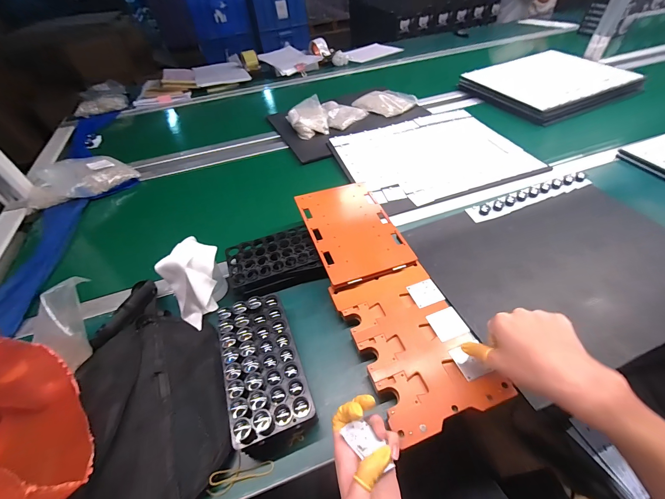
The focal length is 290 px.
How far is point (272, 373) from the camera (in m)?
0.389
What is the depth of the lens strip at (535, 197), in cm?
66.5
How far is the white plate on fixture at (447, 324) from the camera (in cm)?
44.7
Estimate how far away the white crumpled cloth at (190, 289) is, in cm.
49.1
